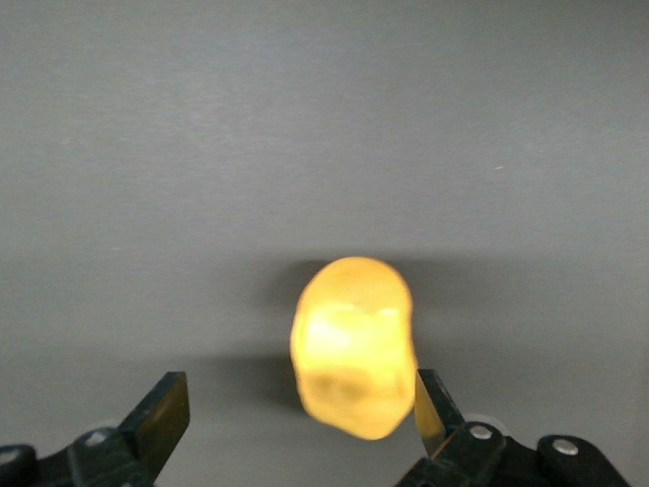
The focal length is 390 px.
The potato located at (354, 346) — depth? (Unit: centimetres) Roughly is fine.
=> 17 cm
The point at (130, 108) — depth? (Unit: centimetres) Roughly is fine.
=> 20 cm
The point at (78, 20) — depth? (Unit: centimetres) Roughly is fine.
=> 20 cm
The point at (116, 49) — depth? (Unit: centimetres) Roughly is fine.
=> 20 cm
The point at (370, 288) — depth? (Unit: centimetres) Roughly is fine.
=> 17 cm
